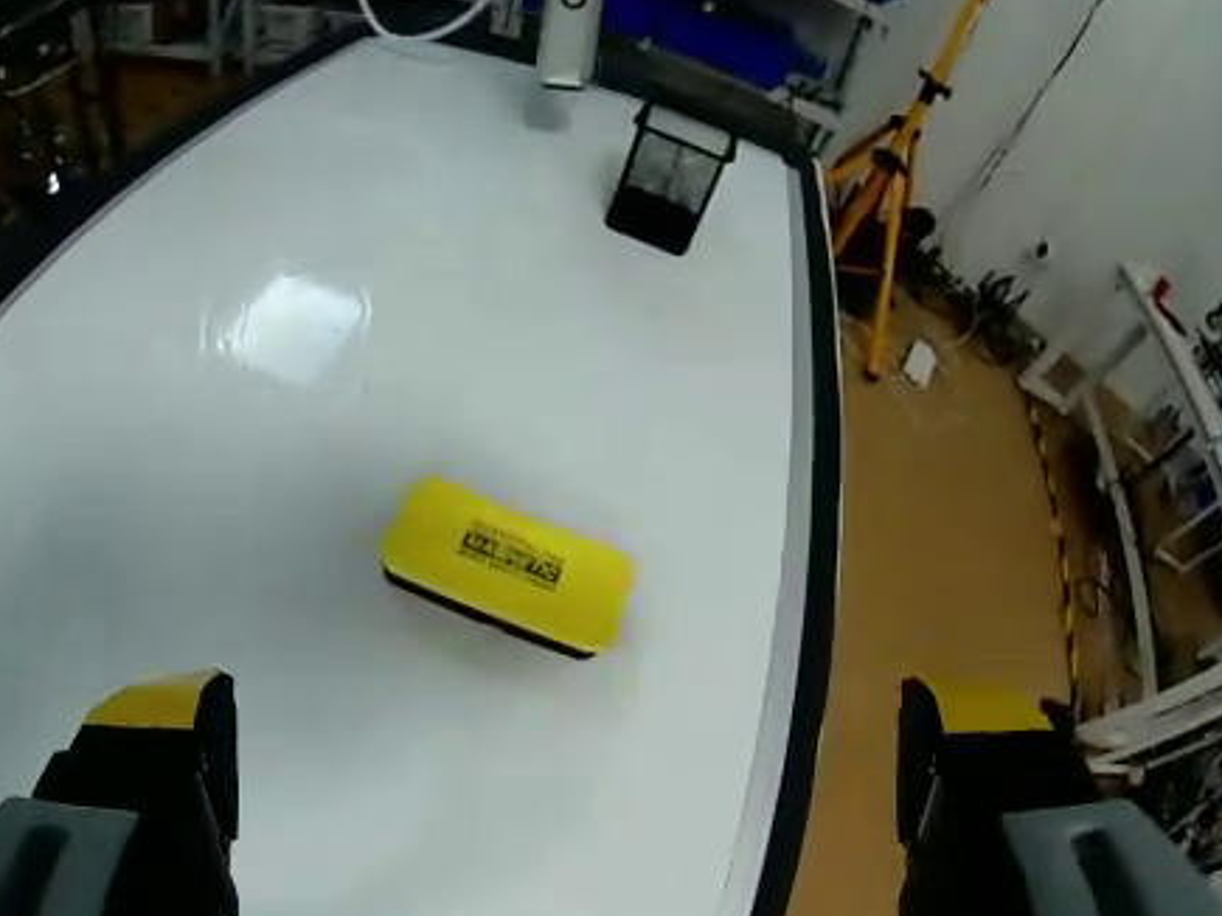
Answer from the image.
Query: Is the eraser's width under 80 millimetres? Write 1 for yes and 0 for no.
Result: 1
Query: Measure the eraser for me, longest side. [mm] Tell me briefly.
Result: Best guess, 112 millimetres.
